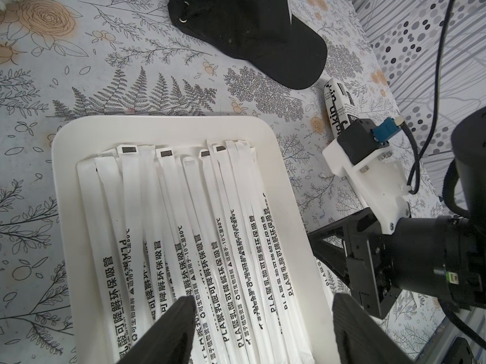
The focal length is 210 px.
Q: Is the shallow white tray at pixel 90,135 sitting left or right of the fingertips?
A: left
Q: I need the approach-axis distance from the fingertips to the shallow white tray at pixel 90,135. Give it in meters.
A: 0.098
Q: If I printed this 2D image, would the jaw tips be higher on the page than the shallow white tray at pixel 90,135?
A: no
